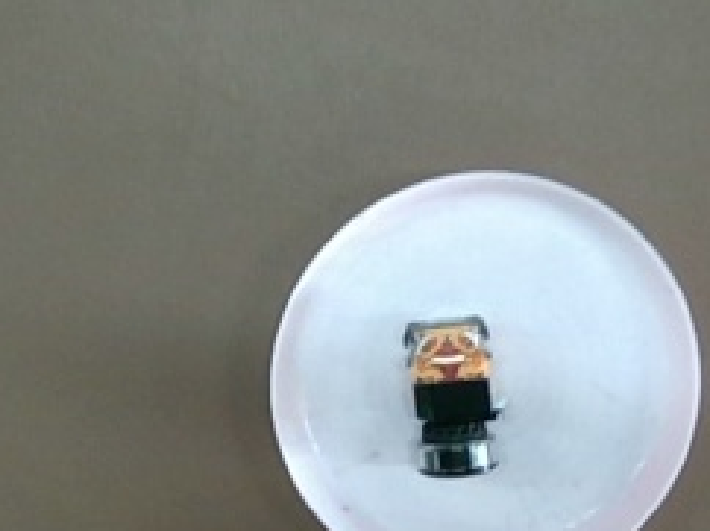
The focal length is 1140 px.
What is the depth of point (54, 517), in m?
0.525
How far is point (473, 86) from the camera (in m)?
0.488
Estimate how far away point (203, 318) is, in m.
0.508
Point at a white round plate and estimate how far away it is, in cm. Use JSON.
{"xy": [582, 309], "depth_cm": 50.0}
